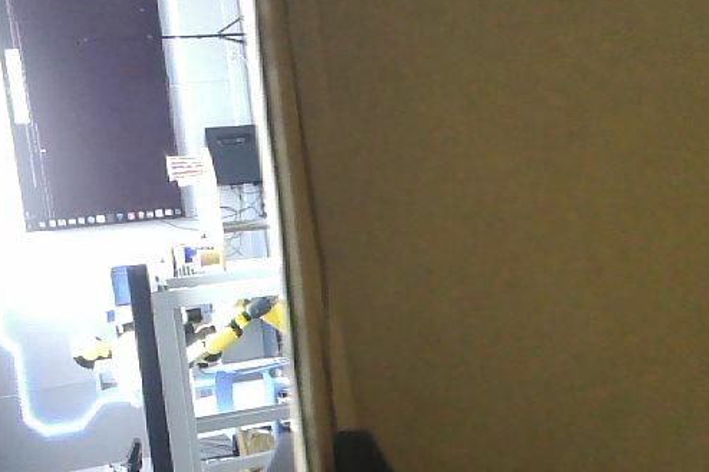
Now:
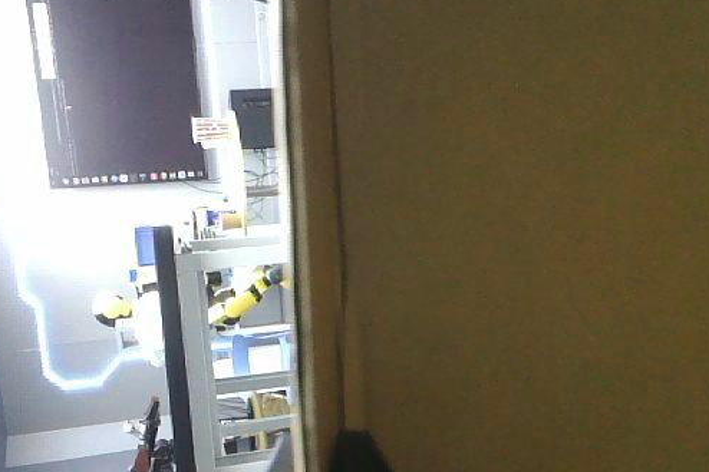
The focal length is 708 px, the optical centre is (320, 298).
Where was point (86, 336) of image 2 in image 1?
[65, 380]
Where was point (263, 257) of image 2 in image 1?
[242, 292]
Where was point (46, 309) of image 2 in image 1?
[24, 354]
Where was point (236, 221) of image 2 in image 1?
[214, 257]
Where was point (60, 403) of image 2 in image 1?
[41, 450]
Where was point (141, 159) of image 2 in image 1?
[117, 200]
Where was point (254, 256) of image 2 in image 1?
[233, 290]
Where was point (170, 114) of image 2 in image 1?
[145, 153]
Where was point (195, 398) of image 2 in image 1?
[176, 435]
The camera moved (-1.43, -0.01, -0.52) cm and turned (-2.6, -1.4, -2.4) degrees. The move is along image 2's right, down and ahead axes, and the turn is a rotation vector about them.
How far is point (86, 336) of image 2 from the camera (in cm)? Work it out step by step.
Match in image 1: (65, 380)
Lens distortion: small
With the camera's turn undone = (65, 380) rotated by (2.6, 1.4, 2.4) degrees = (83, 337)
Disparity in x = 83 - 86 = -3 px, too small to triangulate
Estimated depth: about 525.9 cm
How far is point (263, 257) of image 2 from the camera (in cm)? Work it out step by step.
Match in image 1: (242, 292)
Lens distortion: small
With the camera's turn undone = (242, 292) rotated by (2.6, 1.4, 2.4) degrees = (260, 257)
Disparity in x = 260 - 263 = -3 px, too small to triangulate
Estimated depth: about 204.7 cm
